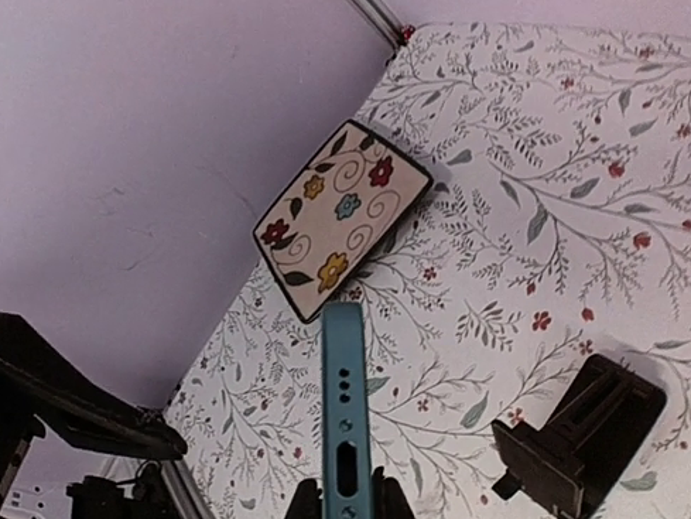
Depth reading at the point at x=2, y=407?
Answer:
14.4 centimetres or so.
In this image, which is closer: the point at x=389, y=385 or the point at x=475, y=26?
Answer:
The point at x=389, y=385 is nearer.
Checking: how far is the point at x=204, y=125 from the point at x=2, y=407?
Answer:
Estimated: 53.8 centimetres.
